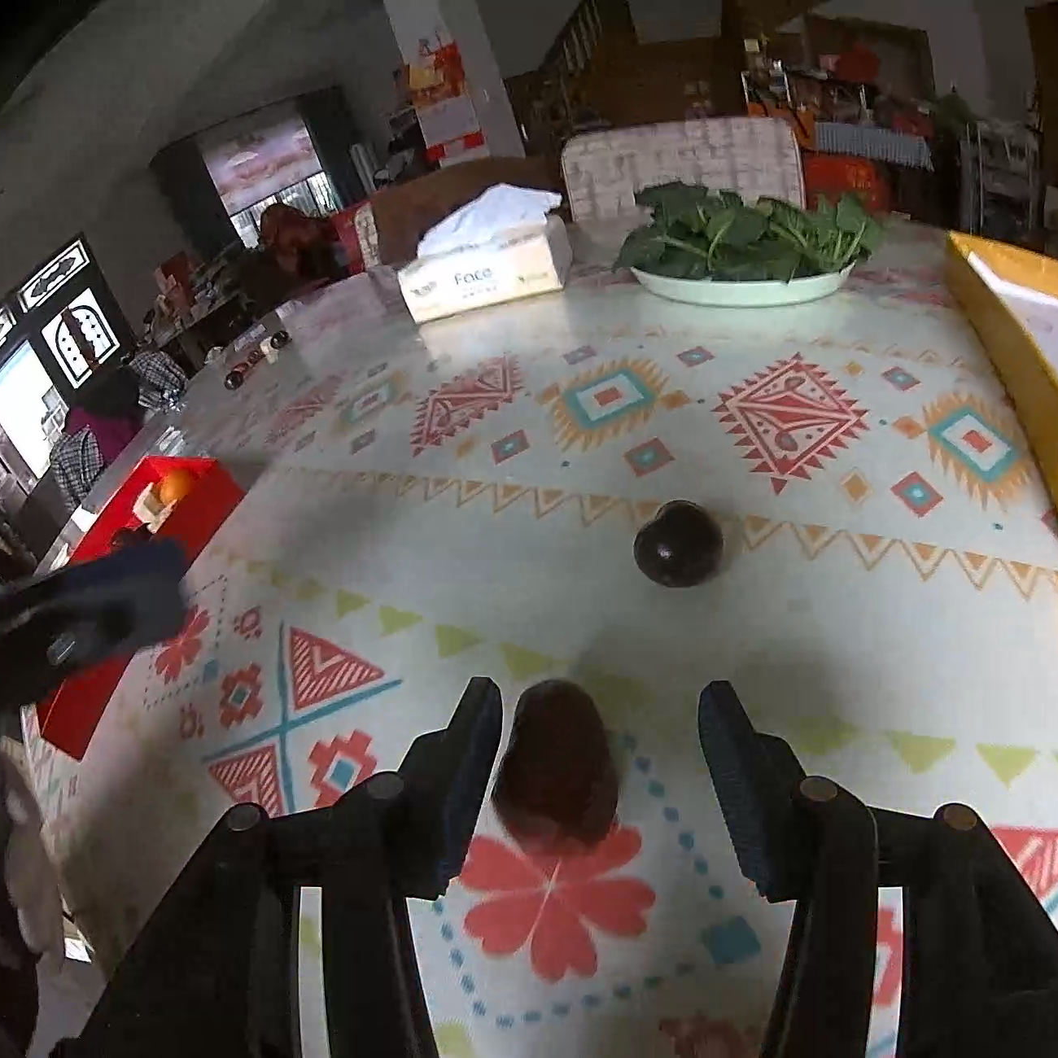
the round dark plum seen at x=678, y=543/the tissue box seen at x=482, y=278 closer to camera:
round dark plum
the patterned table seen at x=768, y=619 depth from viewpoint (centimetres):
14.5
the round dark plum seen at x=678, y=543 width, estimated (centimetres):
2.8
